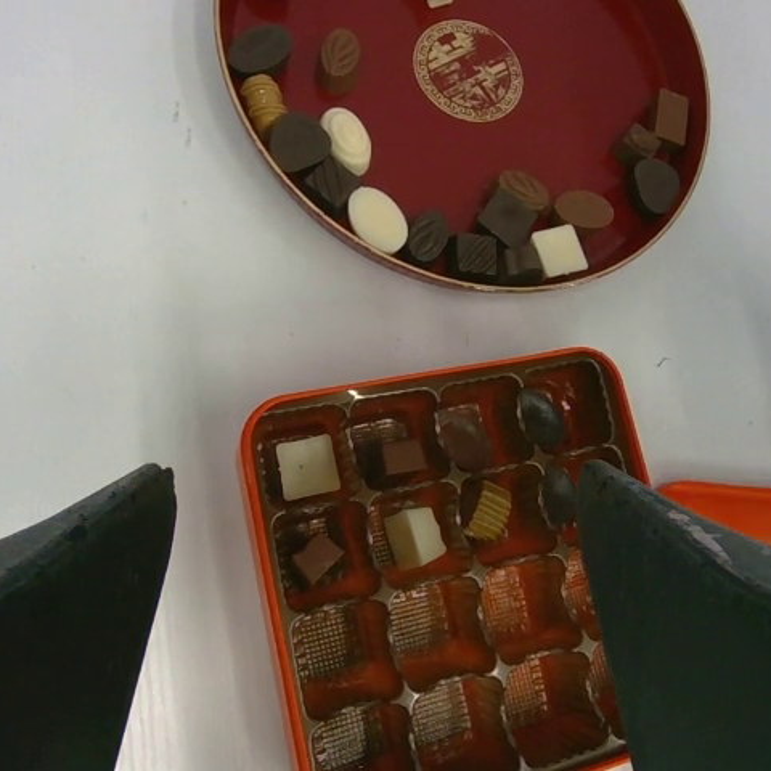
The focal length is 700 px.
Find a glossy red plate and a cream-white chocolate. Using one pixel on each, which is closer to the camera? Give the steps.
Glossy red plate: at (582, 57), depth ≈ 44.2 cm
Cream-white chocolate: at (339, 121), depth ≈ 37.5 cm
Depths: 37.5 < 44.2
Answer: cream-white chocolate
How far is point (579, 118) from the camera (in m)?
0.43
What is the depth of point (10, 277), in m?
0.33
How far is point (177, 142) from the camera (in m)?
0.37
